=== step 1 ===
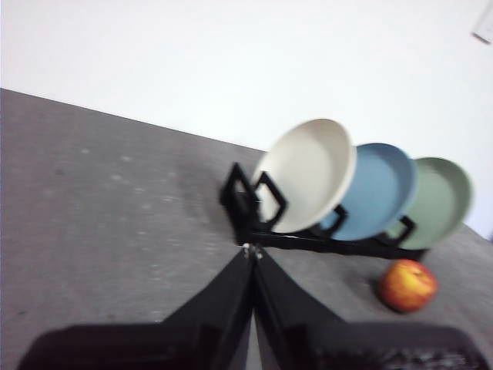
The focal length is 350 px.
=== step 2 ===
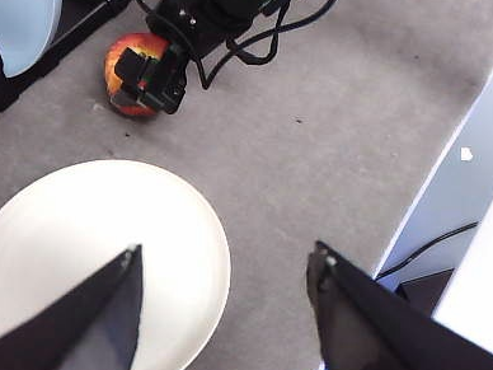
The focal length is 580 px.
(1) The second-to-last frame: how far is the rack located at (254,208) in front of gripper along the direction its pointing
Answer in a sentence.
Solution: Projected onto the approach axis, the distance from the fingertips to the rack located at (254,208) comes to 34.0 cm.
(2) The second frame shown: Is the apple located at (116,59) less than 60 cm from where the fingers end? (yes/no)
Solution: yes
